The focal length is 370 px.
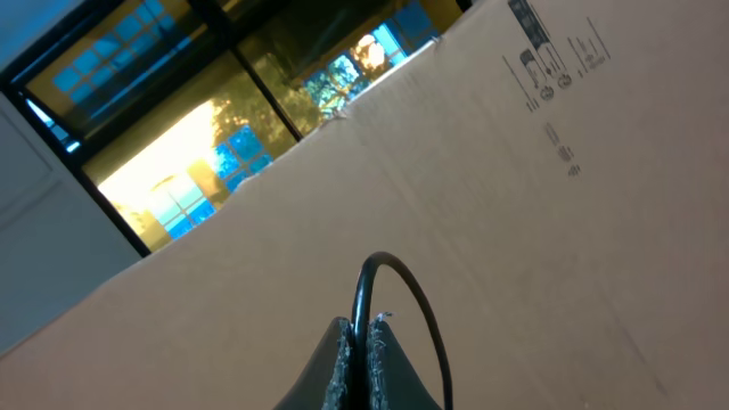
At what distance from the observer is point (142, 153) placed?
7.634 ft

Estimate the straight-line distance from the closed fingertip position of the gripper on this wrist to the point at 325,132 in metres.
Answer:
0.415

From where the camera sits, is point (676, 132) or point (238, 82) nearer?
point (676, 132)

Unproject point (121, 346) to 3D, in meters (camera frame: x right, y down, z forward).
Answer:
(-0.358, 0.207, 0.538)

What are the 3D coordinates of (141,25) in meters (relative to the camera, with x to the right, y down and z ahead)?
(-1.345, -1.081, 2.203)

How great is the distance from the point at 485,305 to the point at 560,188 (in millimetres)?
186

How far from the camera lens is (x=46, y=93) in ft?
7.300

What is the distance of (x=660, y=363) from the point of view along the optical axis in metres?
0.507

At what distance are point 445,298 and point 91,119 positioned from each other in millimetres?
2593

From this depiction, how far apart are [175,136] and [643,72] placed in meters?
2.444

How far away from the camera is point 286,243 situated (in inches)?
20.05

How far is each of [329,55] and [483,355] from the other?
87.83 inches

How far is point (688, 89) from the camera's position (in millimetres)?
455

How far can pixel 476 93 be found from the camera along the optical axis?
0.470 metres

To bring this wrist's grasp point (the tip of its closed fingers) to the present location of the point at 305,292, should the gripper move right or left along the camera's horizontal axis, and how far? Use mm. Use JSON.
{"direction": "left", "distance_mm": 82}

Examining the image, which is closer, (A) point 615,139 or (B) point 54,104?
(A) point 615,139

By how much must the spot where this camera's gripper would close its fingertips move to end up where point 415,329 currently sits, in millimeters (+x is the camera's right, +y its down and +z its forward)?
(70, 140, 422)

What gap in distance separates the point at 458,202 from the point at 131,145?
2.451 meters

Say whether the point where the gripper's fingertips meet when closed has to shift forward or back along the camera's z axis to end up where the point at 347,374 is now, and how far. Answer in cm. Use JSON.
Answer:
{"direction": "back", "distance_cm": 2.5}

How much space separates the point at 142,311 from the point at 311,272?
0.254 m

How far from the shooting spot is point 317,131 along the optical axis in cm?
48.6

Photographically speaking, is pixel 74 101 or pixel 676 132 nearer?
pixel 676 132

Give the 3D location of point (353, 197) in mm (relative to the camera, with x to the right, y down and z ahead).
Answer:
(-16, -11, 497)

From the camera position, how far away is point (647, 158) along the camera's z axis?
47.2 cm

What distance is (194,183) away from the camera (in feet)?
7.778
